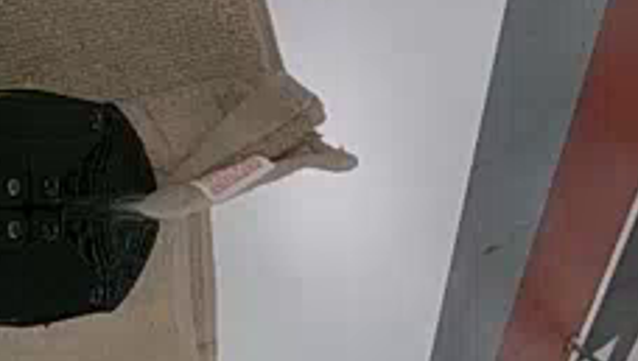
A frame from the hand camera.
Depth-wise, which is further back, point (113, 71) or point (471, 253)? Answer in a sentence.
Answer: Point (471, 253) is more distant.
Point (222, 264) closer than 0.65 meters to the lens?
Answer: yes
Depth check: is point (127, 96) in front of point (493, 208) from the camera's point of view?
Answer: yes
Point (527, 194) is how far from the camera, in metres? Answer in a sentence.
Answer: It's about 2.32 meters away.
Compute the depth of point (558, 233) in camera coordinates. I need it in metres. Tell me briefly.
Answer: Approximately 2.64 meters.
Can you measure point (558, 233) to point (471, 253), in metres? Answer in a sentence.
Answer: They're about 0.61 meters apart.
